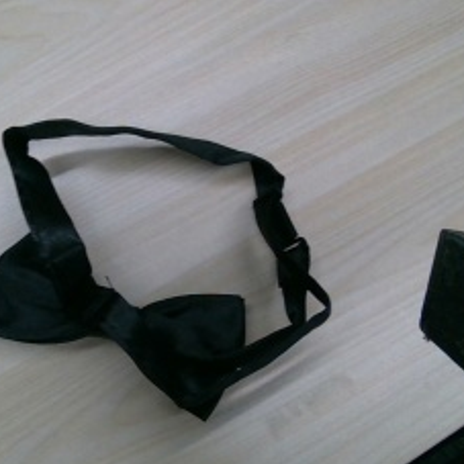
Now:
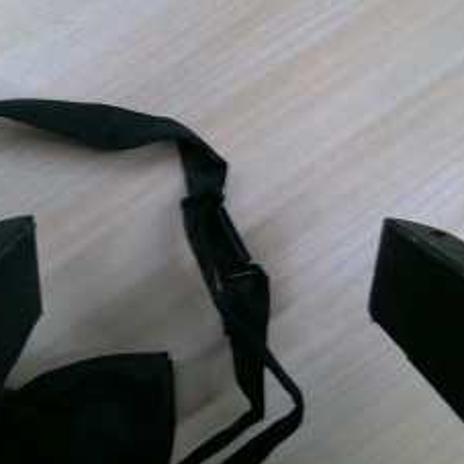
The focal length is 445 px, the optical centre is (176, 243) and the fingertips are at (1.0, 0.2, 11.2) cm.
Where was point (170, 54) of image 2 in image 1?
[249, 116]
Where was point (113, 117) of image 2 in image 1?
[214, 149]
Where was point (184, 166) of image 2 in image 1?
[255, 179]
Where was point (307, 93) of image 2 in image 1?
[335, 143]
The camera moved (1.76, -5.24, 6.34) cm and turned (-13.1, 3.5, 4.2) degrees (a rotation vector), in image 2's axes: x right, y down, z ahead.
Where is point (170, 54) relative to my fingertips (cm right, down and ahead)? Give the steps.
Same point in image 1: (249, 116)
Lens distortion: small
Without the rotation = (249, 116) rotated by (13.1, -3.5, -4.2) degrees = (213, -7)
Parallax in y = -7 - 54 = -61 px
Pixels from centre = -7 - 243 = -250 px
Depth = (focal length · move down - pixels from centre · move ahead) / parallax = (445 · (-5.24) - (-250) · 6.34) / (-61) = (-2331.8 - (-1585)) / (-61) = -746.8 / (-61) = 12.2 cm
Right of the camera = (x - centre x) · depth / focal length = (170 - 176) · 12.2 / 445 = -0.2 cm
Down from the camera = (y - centre y) · depth / focal length = (54 - 243) · 12.2 / 445 = -5.2 cm
From the fingertips = (right, down, depth) - fingertips = (-0.2, -5.2, 12.2) - (1.0, 0.2, 11.2) = (-1.2, -5.4, 1.0) cm
Is that point where the fingertips would close? no
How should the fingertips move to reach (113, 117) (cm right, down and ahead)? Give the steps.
Same point in image 1: (214, 149)
Lens distortion: small
Without the rotation = (214, 149) rotated by (13.1, -3.5, -4.2) degrees = (177, 34)
Parallax in y = 34 - 117 = -83 px
Pixels from centre = 34 - 243 = -209 px
Depth = (focal length · move down - pixels from centre · move ahead) / parallax = (445 · (-5.24) - (-209) · 6.34) / (-83) = (-2331.8 - (-1325.06)) / (-83) = -1006.74 / (-83) = 12.1 cm
Right of the camera = (x - centre x) · depth / focal length = (113 - 176) · 12.1 / 445 = -1.7 cm
Down from the camera = (y - centre y) · depth / focal length = (117 - 243) · 12.1 / 445 = -3.4 cm
From the fingertips = (right, down, depth) - fingertips = (-1.7, -3.4, 12.1) - (1.0, 0.2, 11.2) = (-2.7, -3.6, 0.9) cm
Is that point where the fingertips would close? no
